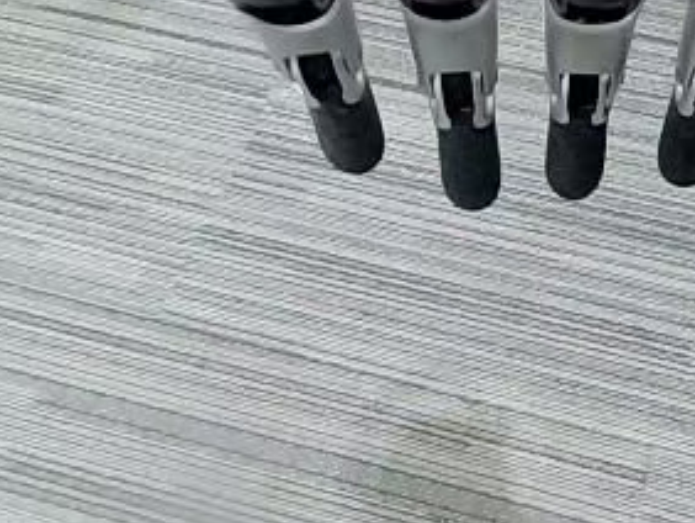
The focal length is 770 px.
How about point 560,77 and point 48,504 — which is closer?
point 560,77

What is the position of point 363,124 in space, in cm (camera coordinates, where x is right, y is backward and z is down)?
(0.4, -17.0, -2.9)

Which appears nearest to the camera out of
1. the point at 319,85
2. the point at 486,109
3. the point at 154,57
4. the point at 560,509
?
the point at 319,85

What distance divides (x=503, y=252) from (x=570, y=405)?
124mm

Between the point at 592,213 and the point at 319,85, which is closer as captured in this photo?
the point at 319,85

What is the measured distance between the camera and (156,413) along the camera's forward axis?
55.6 centimetres

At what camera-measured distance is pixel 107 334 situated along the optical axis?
1.931ft

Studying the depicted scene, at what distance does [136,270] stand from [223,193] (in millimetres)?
82

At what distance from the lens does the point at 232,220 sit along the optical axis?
1.997ft

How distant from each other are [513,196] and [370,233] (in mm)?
111

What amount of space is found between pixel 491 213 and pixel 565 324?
0.10 metres

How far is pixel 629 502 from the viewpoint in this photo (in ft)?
1.51

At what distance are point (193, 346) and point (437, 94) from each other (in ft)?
1.42

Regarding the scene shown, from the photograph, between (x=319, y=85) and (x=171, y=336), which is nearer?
(x=319, y=85)

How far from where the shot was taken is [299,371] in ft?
1.79

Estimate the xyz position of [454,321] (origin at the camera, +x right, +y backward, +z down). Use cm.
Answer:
(7.5, -53.9, 4.3)

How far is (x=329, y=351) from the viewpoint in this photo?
0.55m

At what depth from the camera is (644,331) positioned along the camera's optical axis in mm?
506

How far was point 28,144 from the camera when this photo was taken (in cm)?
67.5

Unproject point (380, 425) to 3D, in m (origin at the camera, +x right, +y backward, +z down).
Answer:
(0.023, -0.519, 0.110)

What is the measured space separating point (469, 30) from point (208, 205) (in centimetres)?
49.2

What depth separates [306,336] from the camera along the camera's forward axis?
1.828ft

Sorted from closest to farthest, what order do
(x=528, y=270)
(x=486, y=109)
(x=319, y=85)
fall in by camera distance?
(x=319, y=85) < (x=486, y=109) < (x=528, y=270)
